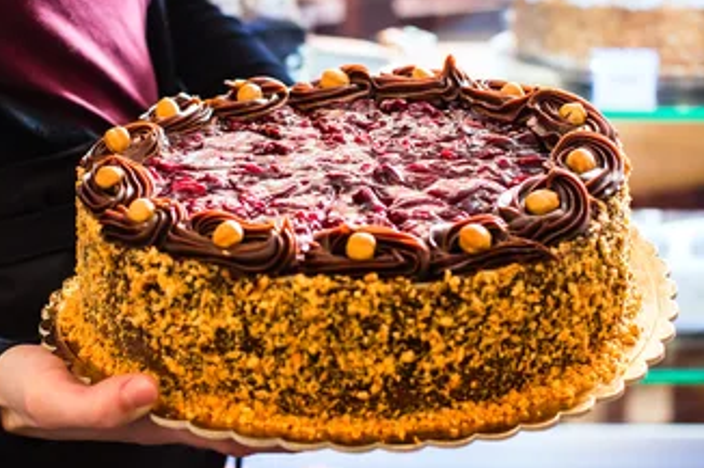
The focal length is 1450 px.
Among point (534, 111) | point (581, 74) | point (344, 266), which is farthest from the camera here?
point (581, 74)

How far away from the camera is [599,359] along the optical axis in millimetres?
1436

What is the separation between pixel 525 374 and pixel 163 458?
1.56 ft

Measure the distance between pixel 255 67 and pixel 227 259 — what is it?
1.91 feet

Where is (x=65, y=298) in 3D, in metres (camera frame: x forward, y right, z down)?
(1.50, -0.30, 0.07)

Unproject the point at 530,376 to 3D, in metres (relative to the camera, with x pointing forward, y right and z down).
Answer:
(1.38, 0.17, 0.13)

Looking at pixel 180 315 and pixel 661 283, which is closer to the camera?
pixel 180 315

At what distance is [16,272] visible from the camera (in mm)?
1543

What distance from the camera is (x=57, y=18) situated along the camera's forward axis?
1486 millimetres

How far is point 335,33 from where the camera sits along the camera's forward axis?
8.59 feet

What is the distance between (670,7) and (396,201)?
3.91ft

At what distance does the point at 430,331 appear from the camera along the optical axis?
131 centimetres

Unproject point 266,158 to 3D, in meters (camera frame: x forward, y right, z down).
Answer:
(1.51, -0.09, -0.08)

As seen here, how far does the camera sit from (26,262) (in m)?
1.56

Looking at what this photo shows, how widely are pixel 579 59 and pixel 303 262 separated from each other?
1.27m

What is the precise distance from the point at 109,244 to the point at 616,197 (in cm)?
50

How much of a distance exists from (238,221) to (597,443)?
1.68 m

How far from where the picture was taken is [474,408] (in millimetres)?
1346

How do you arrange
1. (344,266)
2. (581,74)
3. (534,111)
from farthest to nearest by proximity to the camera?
(581,74) > (534,111) > (344,266)

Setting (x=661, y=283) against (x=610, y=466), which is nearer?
(x=661, y=283)

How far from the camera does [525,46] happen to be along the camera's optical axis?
2.49m

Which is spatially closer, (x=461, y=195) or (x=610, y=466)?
(x=461, y=195)

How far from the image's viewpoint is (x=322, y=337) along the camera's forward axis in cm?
131
